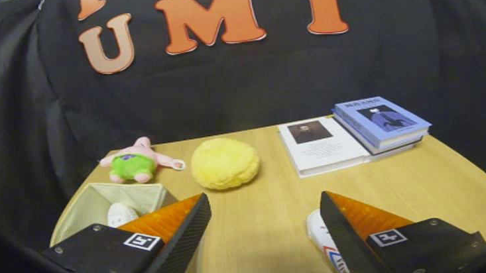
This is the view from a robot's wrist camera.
Question: At which pixel can you see a yellow fluffy ball, and how far away, in centimeters?
Answer: (x=225, y=163), 45.1 cm

Question: Check whether the camera can see a white book. (Y/N)
Answer: Y

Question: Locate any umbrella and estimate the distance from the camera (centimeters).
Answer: I can't find the umbrella in this picture.

Question: Locate the beige fabric storage box with one point.
Answer: (x=99, y=199)

